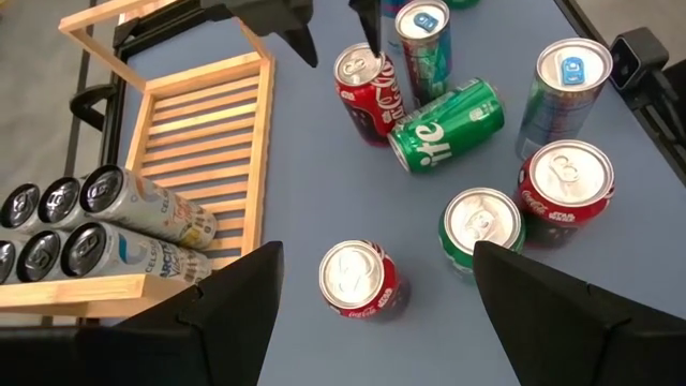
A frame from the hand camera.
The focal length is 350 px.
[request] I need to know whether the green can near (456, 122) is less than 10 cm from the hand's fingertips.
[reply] nope
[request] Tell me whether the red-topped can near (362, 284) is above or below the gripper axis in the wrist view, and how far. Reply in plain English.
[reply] Around 10.5 cm down, I think.
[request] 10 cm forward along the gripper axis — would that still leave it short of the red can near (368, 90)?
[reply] yep
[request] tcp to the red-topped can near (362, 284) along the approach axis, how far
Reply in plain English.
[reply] About 13.8 cm along the axis.
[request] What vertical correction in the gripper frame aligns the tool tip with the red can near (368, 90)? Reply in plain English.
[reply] It's 3.6 cm up in the gripper's frame.
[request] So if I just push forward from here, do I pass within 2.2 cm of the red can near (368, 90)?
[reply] nope
